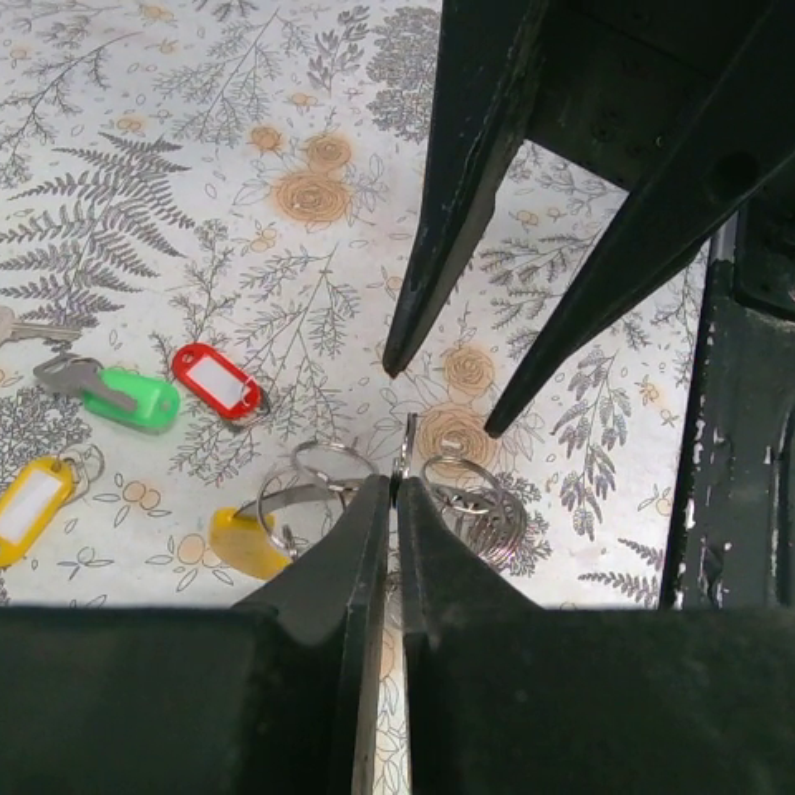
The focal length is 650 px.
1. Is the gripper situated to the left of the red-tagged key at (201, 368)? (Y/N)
N.
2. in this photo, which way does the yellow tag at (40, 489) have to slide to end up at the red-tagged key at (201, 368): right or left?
Right.
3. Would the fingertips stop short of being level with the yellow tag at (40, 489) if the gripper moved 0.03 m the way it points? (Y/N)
Y.
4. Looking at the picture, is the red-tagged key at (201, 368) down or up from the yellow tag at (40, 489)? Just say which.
Up.
